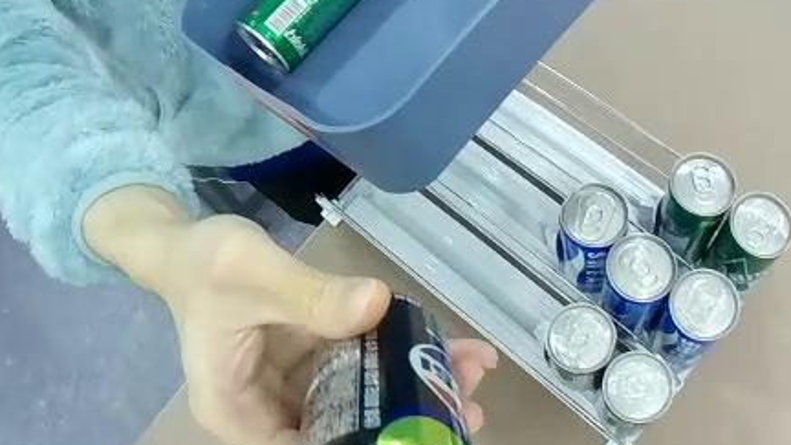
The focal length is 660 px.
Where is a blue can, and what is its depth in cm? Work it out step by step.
Pixel: (595, 213)
Edges: (558, 225), (611, 245)
Span in the image = √((611 - 558)² + (245 - 225)²) = 57 px
Actual span ≈ 4.2 cm
Depth = focal length · actual span / span in the image = 660 · 4.2 / 57 = 48.6 cm
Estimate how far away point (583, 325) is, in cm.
47.0
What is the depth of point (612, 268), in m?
0.458
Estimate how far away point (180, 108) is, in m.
0.583
